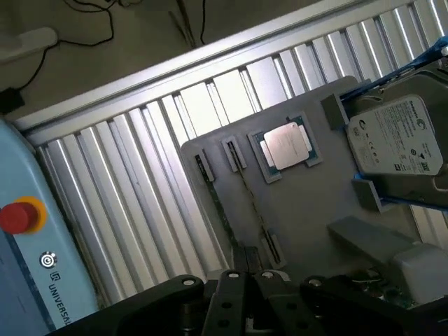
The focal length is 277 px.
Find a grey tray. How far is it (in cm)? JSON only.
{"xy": [315, 211], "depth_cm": 30.4}
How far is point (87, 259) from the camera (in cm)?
31.4
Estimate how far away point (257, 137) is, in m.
0.29
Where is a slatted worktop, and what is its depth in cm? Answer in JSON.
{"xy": [141, 203], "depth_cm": 31.6}
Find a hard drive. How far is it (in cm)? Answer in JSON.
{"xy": [399, 137], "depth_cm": 21.3}
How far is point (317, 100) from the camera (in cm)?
30.0
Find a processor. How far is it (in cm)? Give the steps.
Location: (287, 147)
Endpoints: (264, 155), (304, 138)
Size in the image = √((304 − 264)² + (155 − 138)²) = 43 px
Physical size ≈ 4.5 cm
Distance from the camera = focal length × physical size / size in the image = 277 × 4.5 / 43 = 29.0 cm
